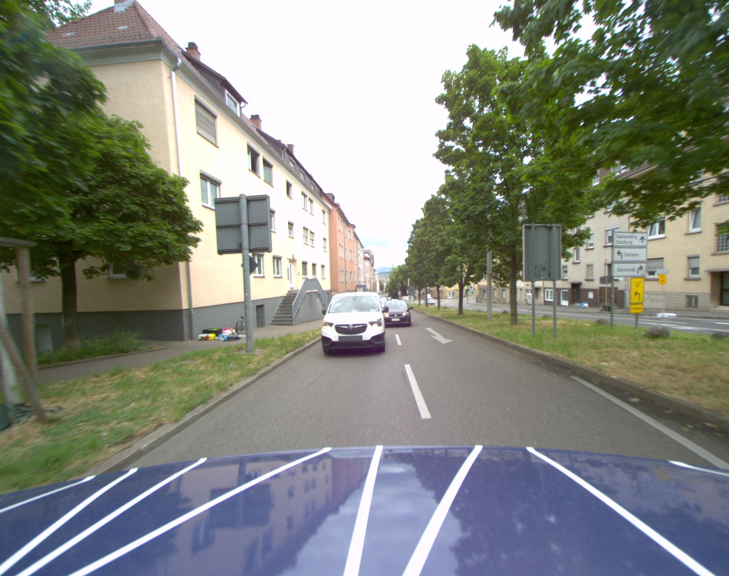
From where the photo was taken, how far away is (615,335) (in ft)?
28.7

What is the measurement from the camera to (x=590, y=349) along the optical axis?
7.16 meters

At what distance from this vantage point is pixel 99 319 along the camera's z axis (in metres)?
11.0

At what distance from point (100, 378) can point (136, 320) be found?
5.44m

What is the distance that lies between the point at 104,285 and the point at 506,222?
48.9 ft

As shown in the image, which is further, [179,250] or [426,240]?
[426,240]

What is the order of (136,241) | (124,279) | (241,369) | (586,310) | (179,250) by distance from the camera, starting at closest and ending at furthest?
(241,369) < (136,241) < (179,250) < (124,279) < (586,310)

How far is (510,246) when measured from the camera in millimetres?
11456

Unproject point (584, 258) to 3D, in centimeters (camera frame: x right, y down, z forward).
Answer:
(2202, -291, 2821)

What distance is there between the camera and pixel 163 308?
10602 mm

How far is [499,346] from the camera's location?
28.2ft

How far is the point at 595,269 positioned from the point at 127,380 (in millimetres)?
33833

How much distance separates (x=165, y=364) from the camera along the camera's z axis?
8.07 m

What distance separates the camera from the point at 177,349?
998cm

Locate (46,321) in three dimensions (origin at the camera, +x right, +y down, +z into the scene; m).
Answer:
(-11.49, 1.22, 11.29)

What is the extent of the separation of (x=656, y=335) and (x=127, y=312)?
16739 millimetres

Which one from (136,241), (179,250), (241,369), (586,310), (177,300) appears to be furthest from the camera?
(586,310)

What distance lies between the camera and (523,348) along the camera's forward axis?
755cm

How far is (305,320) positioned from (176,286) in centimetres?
954

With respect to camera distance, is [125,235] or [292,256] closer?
[125,235]

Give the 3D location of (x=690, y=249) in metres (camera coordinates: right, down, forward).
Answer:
(21.23, -2.53, 18.06)

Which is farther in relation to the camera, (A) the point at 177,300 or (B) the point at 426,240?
(B) the point at 426,240

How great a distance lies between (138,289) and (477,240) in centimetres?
1247
